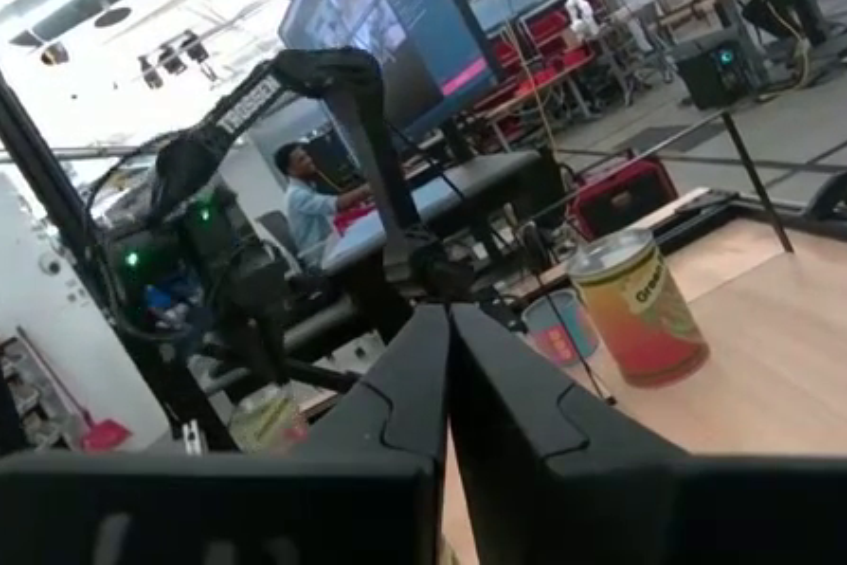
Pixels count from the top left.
The camera is separated from the can at pixel (641, 317) by 450mm.
Taking its longest dimension, the can at pixel (641, 317) measures about 116mm.
The breadth of the can at pixel (641, 317) is about 70mm.
